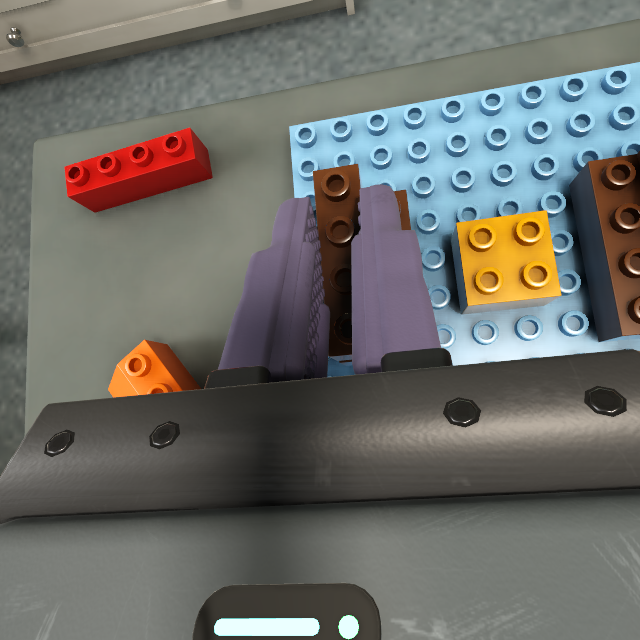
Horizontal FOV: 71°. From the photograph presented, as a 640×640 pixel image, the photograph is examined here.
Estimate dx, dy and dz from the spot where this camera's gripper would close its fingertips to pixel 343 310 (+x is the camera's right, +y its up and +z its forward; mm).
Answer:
(0, -27, -6)

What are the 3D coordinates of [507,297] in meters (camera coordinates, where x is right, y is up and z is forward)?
(0.066, 0.008, 0.160)

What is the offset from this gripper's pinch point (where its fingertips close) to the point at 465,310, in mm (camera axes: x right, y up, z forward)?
(48, -26, 21)

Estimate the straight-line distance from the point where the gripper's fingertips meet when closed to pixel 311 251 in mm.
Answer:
34

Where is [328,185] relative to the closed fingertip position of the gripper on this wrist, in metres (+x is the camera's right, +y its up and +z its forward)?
(-0.004, 0.015, 0.000)

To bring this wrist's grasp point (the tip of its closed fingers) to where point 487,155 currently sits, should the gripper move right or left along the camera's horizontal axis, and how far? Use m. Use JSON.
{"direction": "right", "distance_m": 0.063}

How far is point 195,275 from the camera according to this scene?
21.1cm

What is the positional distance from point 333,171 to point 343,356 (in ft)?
0.20

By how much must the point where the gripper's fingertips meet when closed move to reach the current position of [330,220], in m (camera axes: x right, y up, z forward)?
(-0.004, 0.002, -0.005)

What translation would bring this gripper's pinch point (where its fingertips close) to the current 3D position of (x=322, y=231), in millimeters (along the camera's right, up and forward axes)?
(-6, -1, -1)

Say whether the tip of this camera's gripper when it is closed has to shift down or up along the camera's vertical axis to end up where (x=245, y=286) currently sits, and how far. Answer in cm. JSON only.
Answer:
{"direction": "down", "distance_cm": 2.2}

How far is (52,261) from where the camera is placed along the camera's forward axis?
0.742 ft

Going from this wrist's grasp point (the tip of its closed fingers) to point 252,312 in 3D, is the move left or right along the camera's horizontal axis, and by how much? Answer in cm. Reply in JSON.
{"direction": "left", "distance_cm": 2.2}

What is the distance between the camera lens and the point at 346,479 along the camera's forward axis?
0.06 m

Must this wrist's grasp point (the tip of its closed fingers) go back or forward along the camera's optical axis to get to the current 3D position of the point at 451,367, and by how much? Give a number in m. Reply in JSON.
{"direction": "back", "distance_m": 0.083}

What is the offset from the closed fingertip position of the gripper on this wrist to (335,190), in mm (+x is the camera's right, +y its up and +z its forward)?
(-2, 13, 0)

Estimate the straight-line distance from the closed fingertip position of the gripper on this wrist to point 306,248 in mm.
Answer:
34

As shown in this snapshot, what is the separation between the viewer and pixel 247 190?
21.3cm
